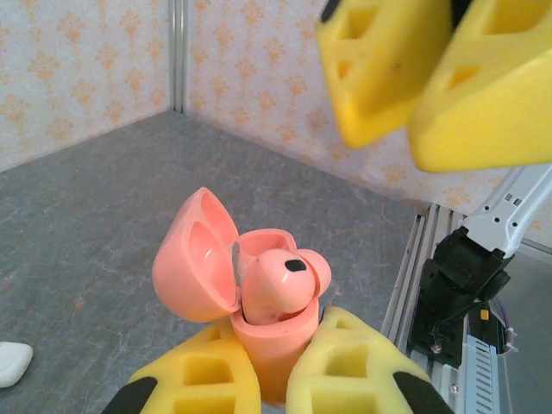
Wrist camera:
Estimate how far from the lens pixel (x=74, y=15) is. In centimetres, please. Roughly 63.6 centimetres.
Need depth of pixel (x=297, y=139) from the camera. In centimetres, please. The depth is 86.8 centimetres.
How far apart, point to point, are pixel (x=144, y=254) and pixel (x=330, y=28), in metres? approx 0.485 metres
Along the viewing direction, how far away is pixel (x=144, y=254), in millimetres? 516 millimetres or so.
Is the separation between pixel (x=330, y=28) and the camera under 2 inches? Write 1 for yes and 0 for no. 0
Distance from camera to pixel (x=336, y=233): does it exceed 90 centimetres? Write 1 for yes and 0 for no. 0
